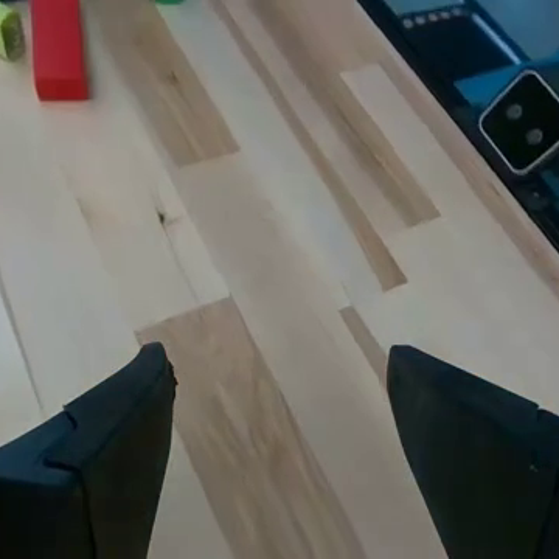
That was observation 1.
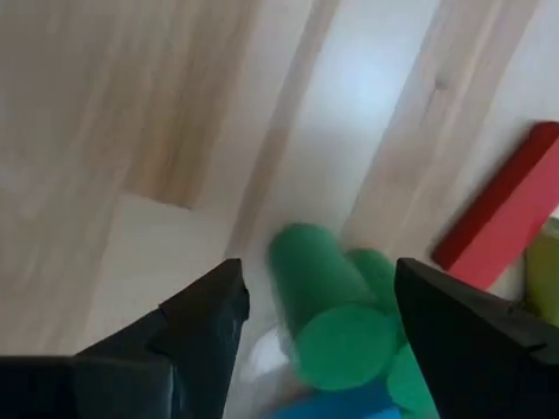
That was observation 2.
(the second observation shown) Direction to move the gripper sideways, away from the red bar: left.
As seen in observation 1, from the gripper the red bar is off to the left.
